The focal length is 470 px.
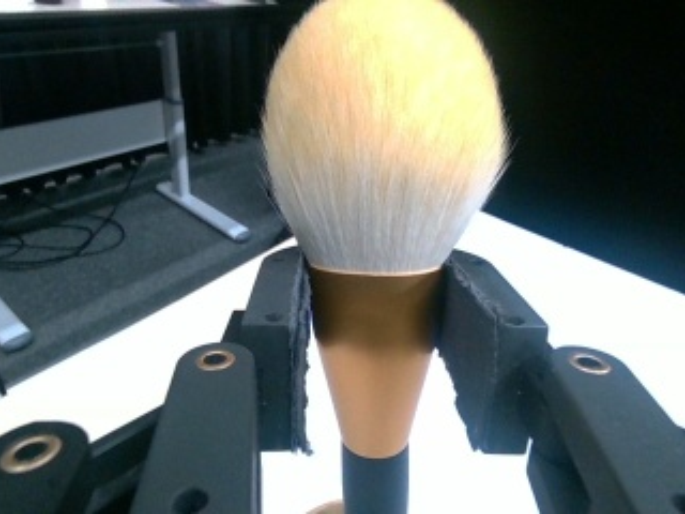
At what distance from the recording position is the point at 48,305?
129.6cm

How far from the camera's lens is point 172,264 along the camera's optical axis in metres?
1.50

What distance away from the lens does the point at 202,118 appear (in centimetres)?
219.2

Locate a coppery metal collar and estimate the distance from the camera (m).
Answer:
(375, 354), 0.092 m

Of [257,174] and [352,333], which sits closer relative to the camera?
[352,333]

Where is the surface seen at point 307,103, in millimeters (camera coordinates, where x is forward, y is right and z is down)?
(77, -6, -25)

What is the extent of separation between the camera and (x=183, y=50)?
6.435 ft

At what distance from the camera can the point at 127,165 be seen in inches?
79.16

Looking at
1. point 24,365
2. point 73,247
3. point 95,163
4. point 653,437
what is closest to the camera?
point 653,437

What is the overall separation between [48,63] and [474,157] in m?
1.81

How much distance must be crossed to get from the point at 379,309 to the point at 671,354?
37.7cm

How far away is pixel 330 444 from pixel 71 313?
1.26 meters

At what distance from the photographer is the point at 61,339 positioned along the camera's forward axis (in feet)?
3.95

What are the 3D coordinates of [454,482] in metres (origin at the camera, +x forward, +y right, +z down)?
(0.260, 0.063, 0.126)

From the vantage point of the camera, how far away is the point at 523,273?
43.5cm

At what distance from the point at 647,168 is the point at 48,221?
1.77 m

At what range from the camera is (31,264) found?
1.43 metres

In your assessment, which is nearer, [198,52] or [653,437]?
[653,437]
